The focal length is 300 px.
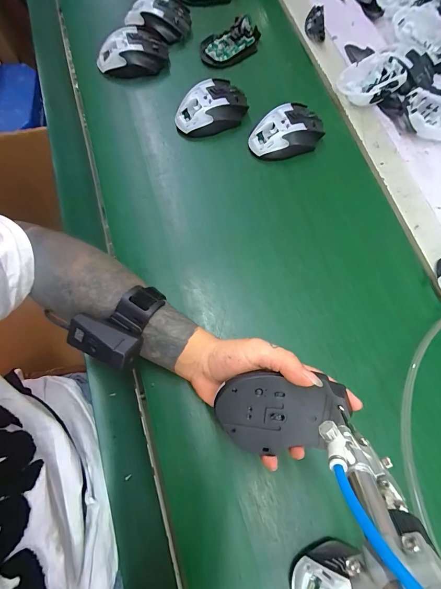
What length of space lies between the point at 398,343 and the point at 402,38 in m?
0.528

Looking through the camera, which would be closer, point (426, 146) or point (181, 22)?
point (426, 146)

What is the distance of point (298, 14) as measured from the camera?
0.551 meters

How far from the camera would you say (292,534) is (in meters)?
0.306

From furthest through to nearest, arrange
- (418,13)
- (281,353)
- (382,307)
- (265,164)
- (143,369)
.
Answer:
1. (418,13)
2. (265,164)
3. (382,307)
4. (143,369)
5. (281,353)

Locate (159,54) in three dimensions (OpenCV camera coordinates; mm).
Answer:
(-102, -402, 495)

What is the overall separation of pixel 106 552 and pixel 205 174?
20.62 inches

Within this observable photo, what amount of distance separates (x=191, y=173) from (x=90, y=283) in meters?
0.238

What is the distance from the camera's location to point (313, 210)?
0.435m

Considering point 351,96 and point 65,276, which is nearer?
point 65,276

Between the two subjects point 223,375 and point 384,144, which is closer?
point 223,375

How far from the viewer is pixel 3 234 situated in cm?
27.3

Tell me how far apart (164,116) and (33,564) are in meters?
0.579

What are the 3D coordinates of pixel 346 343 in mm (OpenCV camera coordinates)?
(162, 63, 378)

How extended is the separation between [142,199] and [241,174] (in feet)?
0.497

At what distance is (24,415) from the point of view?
1.084ft

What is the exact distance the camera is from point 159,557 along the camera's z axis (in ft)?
0.946

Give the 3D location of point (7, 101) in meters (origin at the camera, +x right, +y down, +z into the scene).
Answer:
(-0.614, -0.554, 0.849)

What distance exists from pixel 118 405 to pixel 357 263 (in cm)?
36.0

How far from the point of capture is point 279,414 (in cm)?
25.6

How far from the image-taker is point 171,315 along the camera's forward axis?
1.004 ft

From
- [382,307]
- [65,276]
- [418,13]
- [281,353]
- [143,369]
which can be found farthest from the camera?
[418,13]

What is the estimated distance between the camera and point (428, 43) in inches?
20.09
